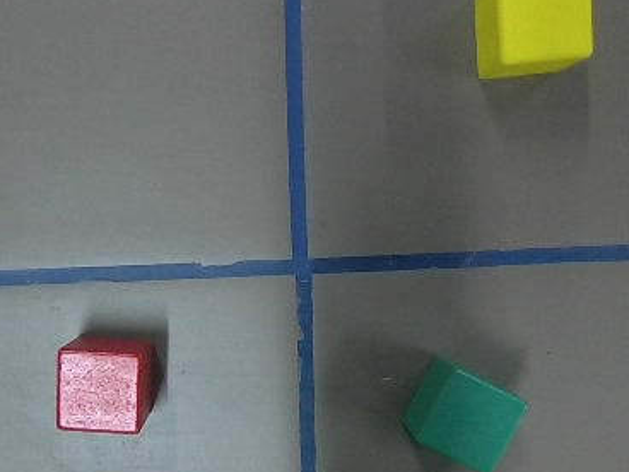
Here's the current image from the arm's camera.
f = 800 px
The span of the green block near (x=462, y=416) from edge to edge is 2.4 inches.
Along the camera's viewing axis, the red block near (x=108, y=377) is 18.2 inches out.
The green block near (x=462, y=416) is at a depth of 18.8 inches.
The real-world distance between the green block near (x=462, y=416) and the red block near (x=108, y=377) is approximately 8.3 inches.
